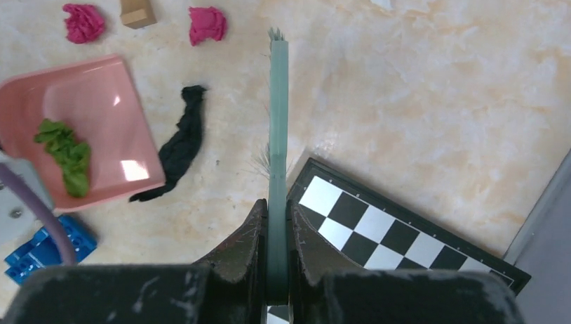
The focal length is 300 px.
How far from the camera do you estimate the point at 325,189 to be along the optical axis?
0.335 meters

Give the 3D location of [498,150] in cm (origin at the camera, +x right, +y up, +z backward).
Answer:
(24.8, 1.4, -34.8)

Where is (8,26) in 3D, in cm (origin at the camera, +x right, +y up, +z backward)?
(-28.3, 13.8, -31.0)

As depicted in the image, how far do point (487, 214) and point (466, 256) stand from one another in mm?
58

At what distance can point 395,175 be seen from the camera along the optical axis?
0.354 meters

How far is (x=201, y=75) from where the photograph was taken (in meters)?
0.324

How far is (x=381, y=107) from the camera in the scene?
33.5cm

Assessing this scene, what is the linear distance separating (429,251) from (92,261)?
16.22 inches

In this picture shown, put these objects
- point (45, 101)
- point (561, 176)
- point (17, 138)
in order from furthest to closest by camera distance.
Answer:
point (561, 176), point (45, 101), point (17, 138)

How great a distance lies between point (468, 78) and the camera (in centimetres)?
32.8

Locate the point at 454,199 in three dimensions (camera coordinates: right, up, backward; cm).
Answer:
(20.3, -4.5, -36.2)

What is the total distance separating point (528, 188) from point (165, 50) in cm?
44.7

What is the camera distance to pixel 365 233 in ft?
1.142

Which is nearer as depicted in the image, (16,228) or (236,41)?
(16,228)

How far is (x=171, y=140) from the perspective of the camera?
339mm

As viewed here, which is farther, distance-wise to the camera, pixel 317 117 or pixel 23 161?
pixel 317 117

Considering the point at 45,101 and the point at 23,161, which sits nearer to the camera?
the point at 23,161

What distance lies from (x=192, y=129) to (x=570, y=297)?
1.489 feet

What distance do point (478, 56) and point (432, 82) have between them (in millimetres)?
55

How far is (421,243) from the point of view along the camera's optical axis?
353 mm

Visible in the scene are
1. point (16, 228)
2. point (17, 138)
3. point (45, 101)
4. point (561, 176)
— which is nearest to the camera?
point (16, 228)

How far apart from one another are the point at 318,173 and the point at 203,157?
0.430 feet

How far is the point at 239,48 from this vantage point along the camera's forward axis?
318mm
